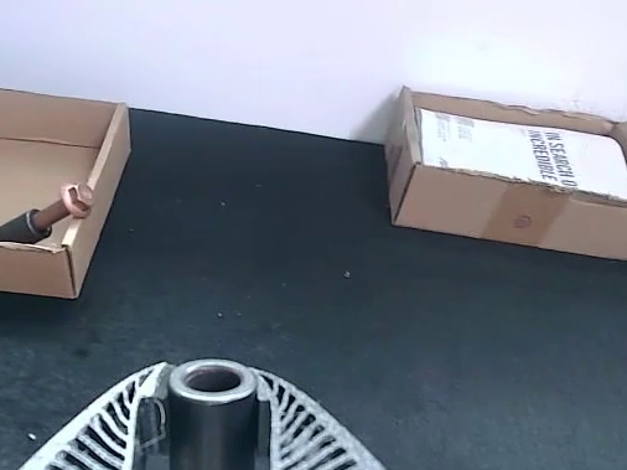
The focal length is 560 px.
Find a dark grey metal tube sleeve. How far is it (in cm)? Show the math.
Position in the image: (212, 409)
Edge pixels: (170, 452), (254, 452)
Size in pixels = 254 - 170 = 84 px
Real size ≈ 1.8 cm
Distance from the camera = focal length * real size / size in pixels = 560 * 1.8 / 84 = 12.0 cm
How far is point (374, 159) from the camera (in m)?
0.446
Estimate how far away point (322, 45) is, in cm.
41.5
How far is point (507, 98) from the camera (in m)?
0.431
